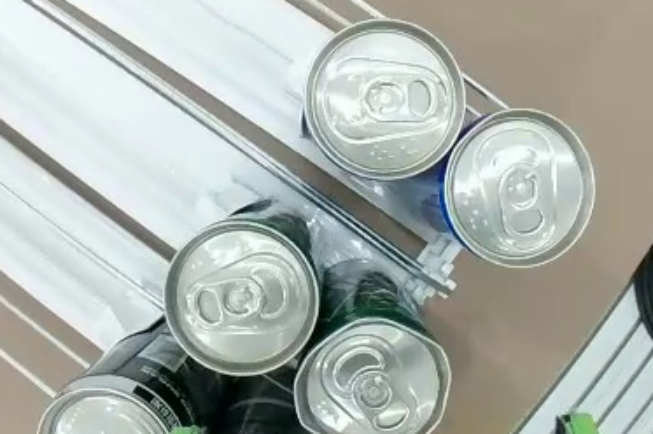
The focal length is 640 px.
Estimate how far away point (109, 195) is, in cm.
34.0
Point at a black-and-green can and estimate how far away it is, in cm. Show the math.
Pixel: (377, 375)
Edge pixels: (312, 347), (448, 382)
Apparent size = sqrt((448 - 312)^2 + (382 - 347)^2) = 140 px
Actual size ≈ 4.7 cm
Depth = focal length * actual size / apparent size = 640 * 4.7 / 140 = 21.5 cm
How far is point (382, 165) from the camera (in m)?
0.195
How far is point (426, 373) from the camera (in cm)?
20.4
